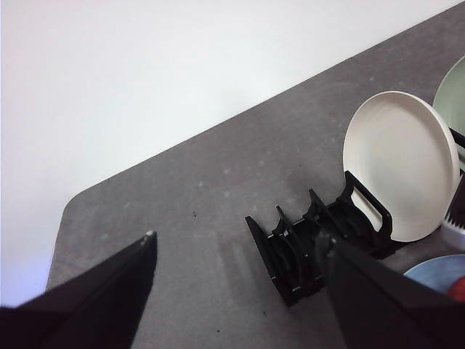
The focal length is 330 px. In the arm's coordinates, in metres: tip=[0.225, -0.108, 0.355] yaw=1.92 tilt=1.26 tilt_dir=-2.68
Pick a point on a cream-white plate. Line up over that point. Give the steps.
Cream-white plate: at (399, 145)
Going straight down, the gripper lands: below the picture
Gap right in the picture ≈ 0.158 m
Gap up in the picture ≈ 0.288 m
Picture right, in the arm's axes = (cos(yaw), sin(yaw)) = (cos(1.92), sin(1.92)) = (-0.342, 0.940)
Picture up, in the arm's axes = (-sin(yaw), cos(yaw)) = (-0.940, -0.342)
Move = gap right × picture right + gap up × picture up = 0.158 × (-0.342, 0.940) + 0.288 × (-0.940, -0.342) = (-0.325, 0.050) m
New position = tip + move = (0.225, -0.108) + (-0.325, 0.050) = (-0.100, -0.058) m
Length of the move = √((-0.325)² + 0.050²) = 0.329 m
Lined up before moving (within 0.02 m)? 0.329 ≥ 0.02, so no
